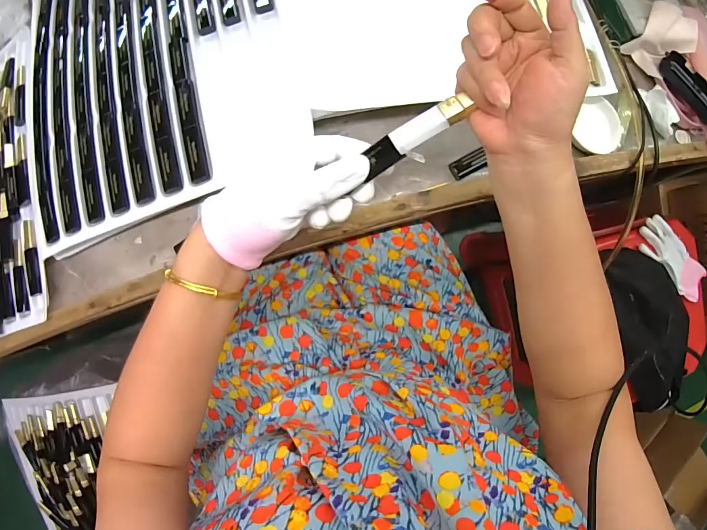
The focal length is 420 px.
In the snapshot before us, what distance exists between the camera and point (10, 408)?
22.45 inches

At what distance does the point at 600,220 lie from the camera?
2.676 feet

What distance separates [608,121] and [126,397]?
0.531m

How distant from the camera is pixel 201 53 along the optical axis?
1.197 feet

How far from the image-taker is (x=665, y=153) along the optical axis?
357 millimetres

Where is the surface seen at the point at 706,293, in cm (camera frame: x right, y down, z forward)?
(67.8, 2.9, 59.0)

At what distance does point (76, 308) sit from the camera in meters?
0.367

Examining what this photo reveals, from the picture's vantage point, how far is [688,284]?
54.0 cm

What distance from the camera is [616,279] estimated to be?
0.536m

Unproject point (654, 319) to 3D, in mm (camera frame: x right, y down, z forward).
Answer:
(462, 68, 517)

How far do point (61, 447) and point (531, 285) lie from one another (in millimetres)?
729

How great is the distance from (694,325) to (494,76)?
2.082 feet

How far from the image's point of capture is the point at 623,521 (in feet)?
0.606

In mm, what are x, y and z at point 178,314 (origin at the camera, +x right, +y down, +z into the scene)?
(-122, 32, 273)

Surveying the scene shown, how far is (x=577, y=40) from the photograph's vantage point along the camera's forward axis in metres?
0.186

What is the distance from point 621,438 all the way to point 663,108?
0.364 meters
